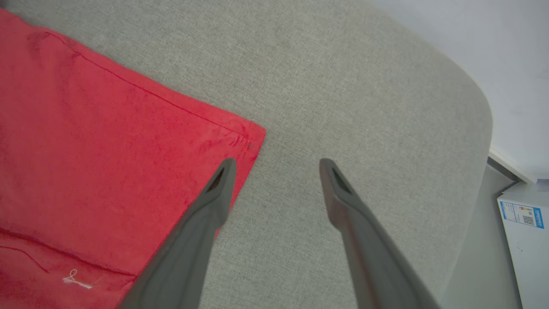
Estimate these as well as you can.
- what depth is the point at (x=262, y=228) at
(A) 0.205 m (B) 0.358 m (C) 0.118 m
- (A) 0.205 m
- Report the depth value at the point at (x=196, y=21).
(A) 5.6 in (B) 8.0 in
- (B) 8.0 in
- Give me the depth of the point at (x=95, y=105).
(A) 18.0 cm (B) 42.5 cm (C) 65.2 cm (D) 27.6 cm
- (A) 18.0 cm
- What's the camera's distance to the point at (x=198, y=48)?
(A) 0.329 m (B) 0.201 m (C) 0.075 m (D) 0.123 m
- (B) 0.201 m
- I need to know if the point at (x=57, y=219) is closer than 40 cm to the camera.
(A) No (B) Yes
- (B) Yes
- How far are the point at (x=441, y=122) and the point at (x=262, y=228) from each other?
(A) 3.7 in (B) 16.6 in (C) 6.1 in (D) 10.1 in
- (D) 10.1 in
